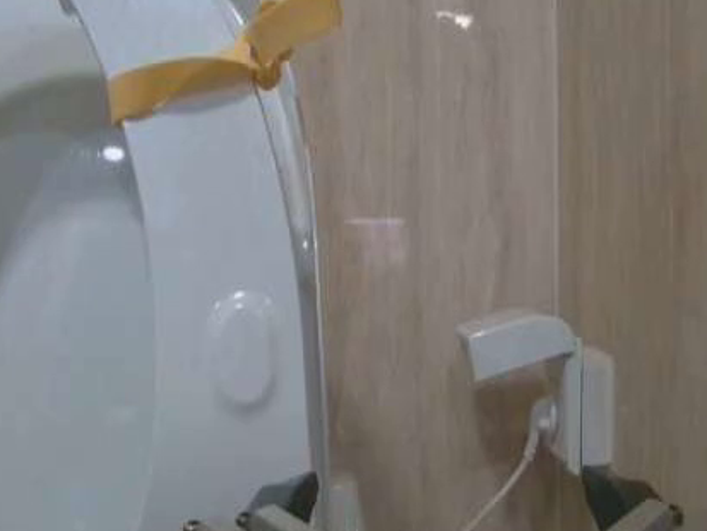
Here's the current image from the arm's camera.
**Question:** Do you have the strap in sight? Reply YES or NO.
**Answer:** YES

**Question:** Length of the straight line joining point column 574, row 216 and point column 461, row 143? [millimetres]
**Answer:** 163

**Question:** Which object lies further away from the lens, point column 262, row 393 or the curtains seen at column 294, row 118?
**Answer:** curtains not found

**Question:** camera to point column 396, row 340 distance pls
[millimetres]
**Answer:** 680

